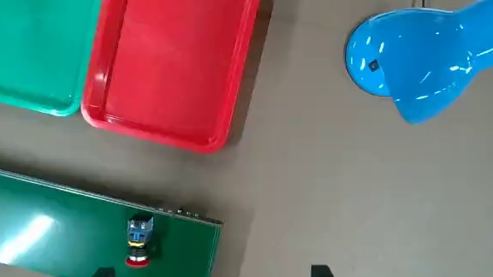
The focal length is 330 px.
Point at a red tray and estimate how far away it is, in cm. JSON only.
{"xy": [181, 5], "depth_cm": 58.4}
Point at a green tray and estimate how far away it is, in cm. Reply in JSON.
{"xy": [23, 222], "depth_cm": 55.7}
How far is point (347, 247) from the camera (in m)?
0.596
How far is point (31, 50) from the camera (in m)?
0.606
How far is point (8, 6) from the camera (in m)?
0.604
